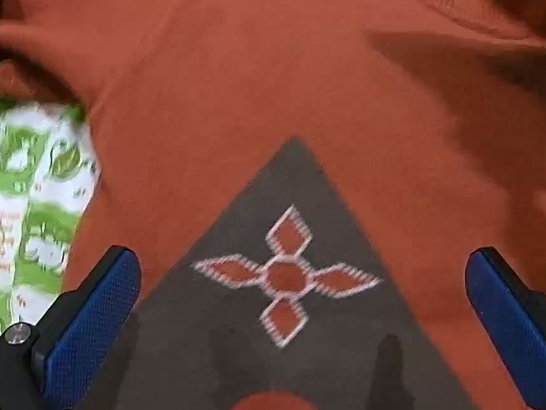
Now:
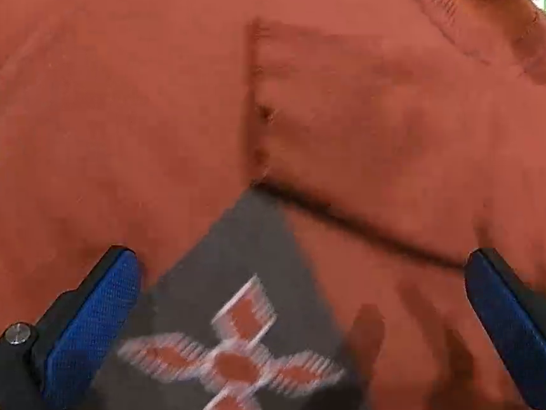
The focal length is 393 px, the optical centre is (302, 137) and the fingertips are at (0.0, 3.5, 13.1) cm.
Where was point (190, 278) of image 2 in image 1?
[245, 212]
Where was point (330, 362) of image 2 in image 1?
[363, 272]
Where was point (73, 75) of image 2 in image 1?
[148, 102]
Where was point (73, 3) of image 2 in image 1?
[139, 59]
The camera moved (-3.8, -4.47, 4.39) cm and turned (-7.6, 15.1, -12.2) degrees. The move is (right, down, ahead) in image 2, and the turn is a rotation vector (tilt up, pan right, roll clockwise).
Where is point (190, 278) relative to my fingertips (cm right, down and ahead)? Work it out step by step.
In image 1: (245, 212)
Lens distortion: large, but it mostly cancels out here
Corrected for the turn = (245, 212) rotated by (7.6, -15.1, 12.2) degrees = (124, 137)
Shift in y = 137 - 278 = -141 px
Pixels from centre = 137 - 137 = 0 px
Depth = (focal length * move down - pixels from centre * move ahead) / shift = (393 * (-4.47) - 0 * 4.39) / (-141) = (-1756.71 - 0) / (-141) = -1756.71 / (-141) = 12.5 cm
Right of the camera ~ -3.9 cm
Down from the camera ~ 4.8 cm
From the fingertips = (right, down, depth) - fingertips = (-3.9, 4.8, 12.5) - (0.0, 3.5, 13.1) = (-3.9, 1.3, -0.6) cm
Would the fingertips close on that exact spot? maybe
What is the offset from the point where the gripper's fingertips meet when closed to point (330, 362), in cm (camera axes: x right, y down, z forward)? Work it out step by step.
In image 1: (363, 272)
Lens distortion: too large to triangulate
Depth ~ 12.7 cm
Right of the camera ~ 1.0 cm
Down from the camera ~ 8.2 cm
From the fingertips = (right, down, depth) - fingertips = (1.0, 8.2, 12.7) - (0.0, 3.5, 13.1) = (1.0, 4.7, -0.4) cm
Would the fingertips close on that exact spot? no
